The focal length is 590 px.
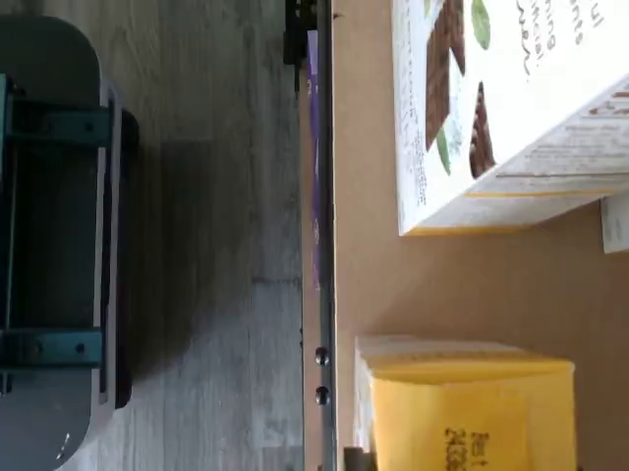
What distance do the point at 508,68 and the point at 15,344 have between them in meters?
0.601

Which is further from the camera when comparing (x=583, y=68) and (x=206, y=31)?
(x=206, y=31)

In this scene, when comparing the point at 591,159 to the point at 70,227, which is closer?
the point at 591,159

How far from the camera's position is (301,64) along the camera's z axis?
976 mm

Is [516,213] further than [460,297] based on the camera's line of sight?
No

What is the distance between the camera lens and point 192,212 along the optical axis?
0.996 metres

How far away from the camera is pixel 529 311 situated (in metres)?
0.268

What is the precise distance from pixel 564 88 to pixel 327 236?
19.5 cm

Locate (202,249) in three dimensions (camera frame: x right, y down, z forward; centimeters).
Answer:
(-20.1, 0.6, 98.9)

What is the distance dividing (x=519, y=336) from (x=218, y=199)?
0.790 m

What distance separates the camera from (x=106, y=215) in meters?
0.682

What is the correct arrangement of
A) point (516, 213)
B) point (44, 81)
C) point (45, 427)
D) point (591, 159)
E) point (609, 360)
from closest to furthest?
1. point (591, 159)
2. point (516, 213)
3. point (609, 360)
4. point (45, 427)
5. point (44, 81)

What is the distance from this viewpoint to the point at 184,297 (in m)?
0.977

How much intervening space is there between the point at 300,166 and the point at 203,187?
0.550ft

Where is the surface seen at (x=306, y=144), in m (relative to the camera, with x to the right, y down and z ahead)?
(-0.027, -0.163, 0.949)

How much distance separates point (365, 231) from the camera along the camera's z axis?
0.884 feet

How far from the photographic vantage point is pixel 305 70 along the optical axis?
38.03 inches

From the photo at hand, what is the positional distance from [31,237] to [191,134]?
41.9cm

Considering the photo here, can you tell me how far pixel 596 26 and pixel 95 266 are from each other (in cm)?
63.5

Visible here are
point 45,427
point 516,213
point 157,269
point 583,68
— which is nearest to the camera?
point 583,68

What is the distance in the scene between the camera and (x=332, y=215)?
277mm

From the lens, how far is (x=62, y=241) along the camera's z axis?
25.60 inches

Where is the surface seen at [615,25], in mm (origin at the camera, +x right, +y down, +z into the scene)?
(43, -32, 87)
